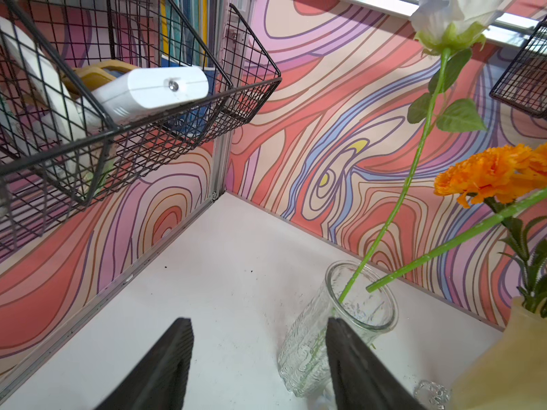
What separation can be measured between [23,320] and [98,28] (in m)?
0.339

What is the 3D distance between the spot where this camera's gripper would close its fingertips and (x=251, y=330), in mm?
319

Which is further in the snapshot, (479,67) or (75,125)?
(479,67)

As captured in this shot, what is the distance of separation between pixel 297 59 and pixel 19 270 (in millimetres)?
534

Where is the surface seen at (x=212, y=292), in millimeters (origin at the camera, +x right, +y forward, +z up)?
(-112, 407, -148)

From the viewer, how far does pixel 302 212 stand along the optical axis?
0.624 metres

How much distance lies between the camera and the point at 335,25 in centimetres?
42.1

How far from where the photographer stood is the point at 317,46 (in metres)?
0.445

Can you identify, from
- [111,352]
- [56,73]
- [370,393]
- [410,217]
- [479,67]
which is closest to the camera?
[370,393]

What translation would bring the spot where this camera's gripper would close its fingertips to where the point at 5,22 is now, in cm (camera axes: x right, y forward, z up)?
(-12.7, 0.8, 13.4)

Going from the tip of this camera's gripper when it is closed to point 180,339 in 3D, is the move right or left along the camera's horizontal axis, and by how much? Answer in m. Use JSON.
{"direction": "left", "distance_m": 0.027}

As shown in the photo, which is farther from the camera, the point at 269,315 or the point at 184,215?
the point at 184,215

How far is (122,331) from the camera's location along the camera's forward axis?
1.063ft

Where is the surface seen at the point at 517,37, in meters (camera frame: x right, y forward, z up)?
(0.336, 0.339, 0.217)

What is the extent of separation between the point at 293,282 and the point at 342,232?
20.9 centimetres

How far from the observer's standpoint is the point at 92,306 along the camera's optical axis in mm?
357

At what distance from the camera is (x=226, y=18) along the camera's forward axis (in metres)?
0.391

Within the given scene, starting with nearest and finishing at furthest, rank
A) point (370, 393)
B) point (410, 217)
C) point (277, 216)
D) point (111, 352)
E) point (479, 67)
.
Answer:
point (370, 393) → point (111, 352) → point (479, 67) → point (410, 217) → point (277, 216)

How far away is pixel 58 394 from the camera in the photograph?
25.9 cm

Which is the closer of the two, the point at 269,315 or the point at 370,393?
the point at 370,393

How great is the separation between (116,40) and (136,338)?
1.184 feet

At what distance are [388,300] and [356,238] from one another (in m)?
0.357

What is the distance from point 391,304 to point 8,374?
1.577ft

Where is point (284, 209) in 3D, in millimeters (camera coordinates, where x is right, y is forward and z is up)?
(28, 638, -10)

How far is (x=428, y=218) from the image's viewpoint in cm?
53.2

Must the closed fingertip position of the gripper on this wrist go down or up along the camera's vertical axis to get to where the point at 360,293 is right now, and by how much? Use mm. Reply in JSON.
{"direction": "down", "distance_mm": 47}

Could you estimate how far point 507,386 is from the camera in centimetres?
26.9
